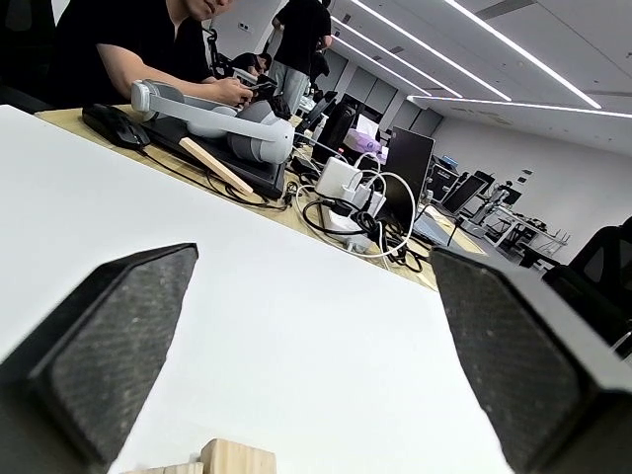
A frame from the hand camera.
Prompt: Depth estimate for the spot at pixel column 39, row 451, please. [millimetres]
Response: 45

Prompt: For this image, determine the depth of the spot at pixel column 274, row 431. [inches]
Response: 7.4

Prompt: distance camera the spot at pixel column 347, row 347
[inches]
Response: 11.4

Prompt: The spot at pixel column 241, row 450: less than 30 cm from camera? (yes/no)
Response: Yes

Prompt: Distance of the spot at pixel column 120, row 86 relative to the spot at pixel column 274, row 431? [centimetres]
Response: 85.1

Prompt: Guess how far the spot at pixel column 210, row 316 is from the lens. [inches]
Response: 9.6

